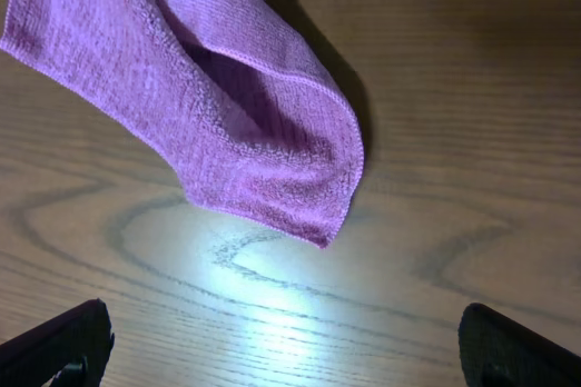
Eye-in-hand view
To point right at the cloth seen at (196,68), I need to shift 48 mm left and 54 mm up.
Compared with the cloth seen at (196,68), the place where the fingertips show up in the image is lower.
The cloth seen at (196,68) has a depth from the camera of 200 mm.
